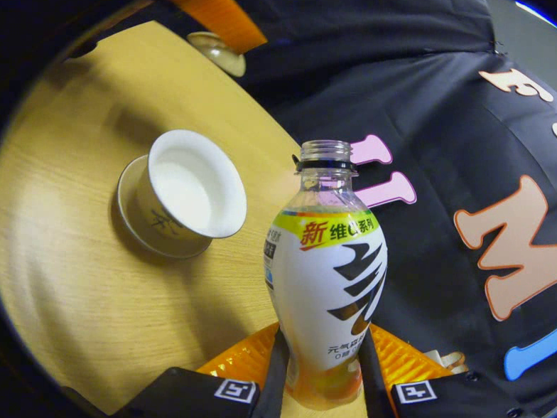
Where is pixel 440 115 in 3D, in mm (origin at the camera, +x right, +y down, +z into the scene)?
(541, -401, 598)

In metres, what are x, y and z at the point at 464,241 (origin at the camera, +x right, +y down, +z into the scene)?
(0.492, 0.090, 0.454)

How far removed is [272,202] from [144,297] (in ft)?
1.03

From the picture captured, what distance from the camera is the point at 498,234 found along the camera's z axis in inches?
15.53

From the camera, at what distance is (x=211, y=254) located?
22.2cm

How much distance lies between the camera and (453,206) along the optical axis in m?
0.50

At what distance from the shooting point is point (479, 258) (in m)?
0.41

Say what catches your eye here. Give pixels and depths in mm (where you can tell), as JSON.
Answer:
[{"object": "bottle", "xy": [327, 272], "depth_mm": 81}, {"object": "bench", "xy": [86, 301]}, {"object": "teacup", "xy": [183, 194]}]

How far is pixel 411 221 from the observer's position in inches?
22.23

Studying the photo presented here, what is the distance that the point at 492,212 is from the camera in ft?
1.39

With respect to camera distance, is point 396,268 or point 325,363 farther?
point 396,268

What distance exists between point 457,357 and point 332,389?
15.88 inches

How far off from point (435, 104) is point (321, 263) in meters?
0.90

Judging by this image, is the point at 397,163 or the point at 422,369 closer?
the point at 422,369

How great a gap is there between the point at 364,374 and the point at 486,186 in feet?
2.26

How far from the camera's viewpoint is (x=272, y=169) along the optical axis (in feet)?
1.68

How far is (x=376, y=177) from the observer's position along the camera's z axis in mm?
658

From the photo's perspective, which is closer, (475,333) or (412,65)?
(475,333)
